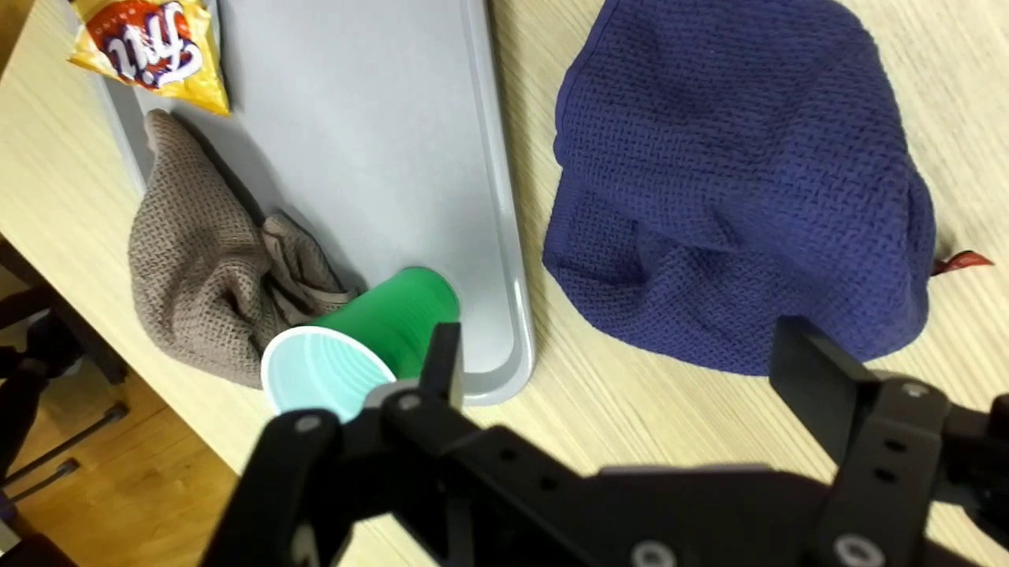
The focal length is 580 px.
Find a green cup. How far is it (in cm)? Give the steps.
Position in the image: (337, 359)
Endpoints: (270, 400), (458, 302)
Size in pixels = sqrt((458 - 270)^2 + (400 - 302)^2) = 212 px
Actual size ≈ 13.5 cm
Depth = focal length * actual size / size in pixels = 580 * 13.5 / 212 = 36.9 cm
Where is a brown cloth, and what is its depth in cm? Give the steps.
Position in the image: (236, 280)
Endpoints: (143, 327), (245, 210)
Size in pixels = sqrt((245 - 143)^2 + (327 - 210)^2) = 155 px
Actual size ≈ 10.2 cm
Depth = focal length * actual size / size in pixels = 580 * 10.2 / 155 = 38.2 cm
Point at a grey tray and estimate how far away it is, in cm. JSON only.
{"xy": [359, 142], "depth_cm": 38.3}
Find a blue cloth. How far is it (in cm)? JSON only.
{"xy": [741, 217], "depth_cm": 25.5}
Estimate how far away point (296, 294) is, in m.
0.430
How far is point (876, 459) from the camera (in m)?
0.086
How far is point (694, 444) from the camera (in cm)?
40.8
